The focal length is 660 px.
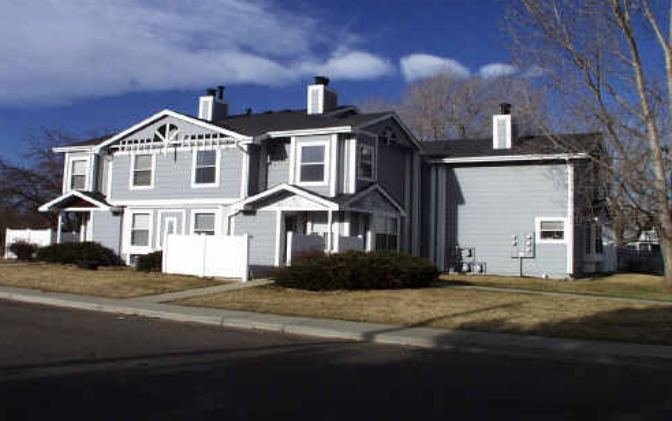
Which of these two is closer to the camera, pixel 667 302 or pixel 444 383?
pixel 444 383

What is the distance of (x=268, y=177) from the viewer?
1005 inches

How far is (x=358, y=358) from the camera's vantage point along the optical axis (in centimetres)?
975

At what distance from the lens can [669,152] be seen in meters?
20.8

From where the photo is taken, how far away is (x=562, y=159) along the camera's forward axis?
25.6 meters

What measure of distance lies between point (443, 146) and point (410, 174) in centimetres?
334

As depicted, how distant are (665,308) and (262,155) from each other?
15123mm

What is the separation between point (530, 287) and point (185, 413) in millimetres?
15919

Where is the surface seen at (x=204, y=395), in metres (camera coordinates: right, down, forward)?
(-1.39, 1.96, 7.03)

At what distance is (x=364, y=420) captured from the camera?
20.3 feet

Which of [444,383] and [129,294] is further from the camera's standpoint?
[129,294]

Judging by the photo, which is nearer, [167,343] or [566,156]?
[167,343]

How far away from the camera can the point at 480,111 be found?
48.1 meters

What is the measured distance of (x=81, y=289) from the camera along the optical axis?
1823cm

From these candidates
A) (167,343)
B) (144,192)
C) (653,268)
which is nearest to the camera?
(167,343)

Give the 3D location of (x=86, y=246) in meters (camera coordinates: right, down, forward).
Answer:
(-9.75, 1.42, 25.75)

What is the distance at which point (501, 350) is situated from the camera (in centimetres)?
1083

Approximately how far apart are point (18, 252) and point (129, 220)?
4830 millimetres

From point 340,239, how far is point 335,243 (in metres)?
0.54

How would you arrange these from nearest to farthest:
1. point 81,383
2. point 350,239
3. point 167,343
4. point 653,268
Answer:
point 81,383, point 167,343, point 350,239, point 653,268

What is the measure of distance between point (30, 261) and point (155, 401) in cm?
2275

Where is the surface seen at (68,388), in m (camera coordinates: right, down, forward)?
(-2.89, 1.93, 7.14)

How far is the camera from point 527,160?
26.6 meters
